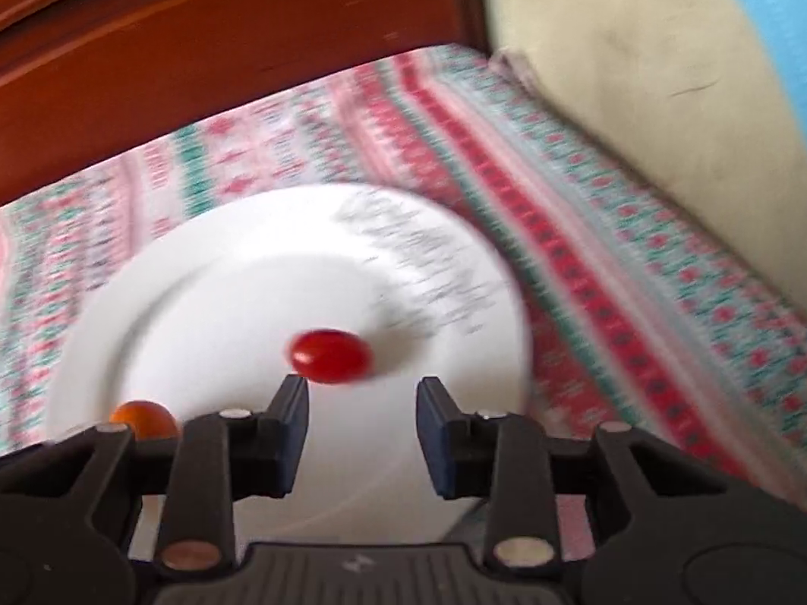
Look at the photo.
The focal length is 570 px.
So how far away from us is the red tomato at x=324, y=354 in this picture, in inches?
That's 8.0in.
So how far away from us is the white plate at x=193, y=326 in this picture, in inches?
That's 9.8in.
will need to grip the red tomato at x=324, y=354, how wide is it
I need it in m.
I'd say 0.020m.
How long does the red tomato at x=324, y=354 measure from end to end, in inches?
Estimated 1.2in.
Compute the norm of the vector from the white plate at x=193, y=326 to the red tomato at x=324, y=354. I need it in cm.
My estimate is 7.7cm.
